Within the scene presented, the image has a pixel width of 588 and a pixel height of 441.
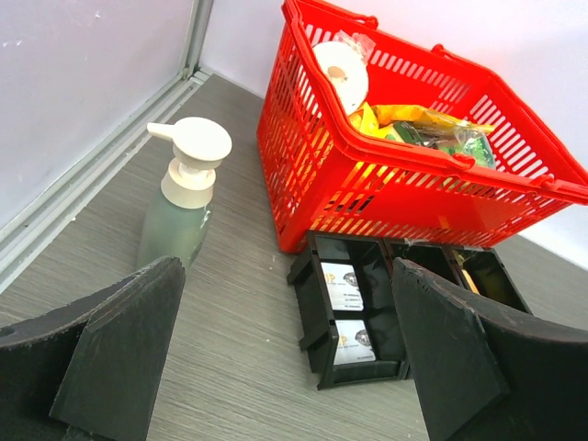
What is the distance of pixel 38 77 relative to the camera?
1.170 feet

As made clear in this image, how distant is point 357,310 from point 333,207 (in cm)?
15.7

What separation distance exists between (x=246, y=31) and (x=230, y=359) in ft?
1.978

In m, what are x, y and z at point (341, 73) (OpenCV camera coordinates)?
(0.061, -0.195, 0.470)

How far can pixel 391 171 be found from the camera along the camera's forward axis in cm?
37.7

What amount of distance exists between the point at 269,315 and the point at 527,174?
1.563 feet

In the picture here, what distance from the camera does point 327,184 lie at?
0.383 metres

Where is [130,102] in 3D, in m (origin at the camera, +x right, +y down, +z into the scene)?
(-0.261, -0.190, 0.567)

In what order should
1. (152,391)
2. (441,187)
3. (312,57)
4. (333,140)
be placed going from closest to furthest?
(152,391), (333,140), (312,57), (441,187)

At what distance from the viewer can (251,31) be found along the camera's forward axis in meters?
0.695

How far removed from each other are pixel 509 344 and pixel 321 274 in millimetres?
356

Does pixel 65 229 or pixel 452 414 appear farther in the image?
pixel 65 229

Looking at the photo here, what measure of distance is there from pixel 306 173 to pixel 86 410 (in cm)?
36.7

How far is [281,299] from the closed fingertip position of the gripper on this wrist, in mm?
330

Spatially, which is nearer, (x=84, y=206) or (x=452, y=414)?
(x=452, y=414)

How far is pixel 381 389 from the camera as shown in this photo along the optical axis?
449 millimetres

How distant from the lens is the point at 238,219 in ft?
1.708

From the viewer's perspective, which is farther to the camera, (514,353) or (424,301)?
(424,301)

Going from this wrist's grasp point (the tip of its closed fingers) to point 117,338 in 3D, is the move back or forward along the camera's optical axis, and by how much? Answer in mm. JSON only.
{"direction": "back", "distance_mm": 56}

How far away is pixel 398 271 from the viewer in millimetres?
140

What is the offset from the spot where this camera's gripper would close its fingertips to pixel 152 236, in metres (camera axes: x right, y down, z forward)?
(-0.127, -0.005, 0.181)

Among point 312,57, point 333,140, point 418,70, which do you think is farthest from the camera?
point 418,70

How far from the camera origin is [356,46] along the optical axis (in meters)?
0.458

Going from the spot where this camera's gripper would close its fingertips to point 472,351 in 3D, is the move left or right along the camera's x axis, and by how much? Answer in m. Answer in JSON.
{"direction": "right", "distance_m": 0.045}

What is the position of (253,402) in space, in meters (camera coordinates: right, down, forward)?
(-0.044, 0.190, 0.378)

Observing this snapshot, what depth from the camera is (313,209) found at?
1.381ft

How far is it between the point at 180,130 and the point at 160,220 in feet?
0.283
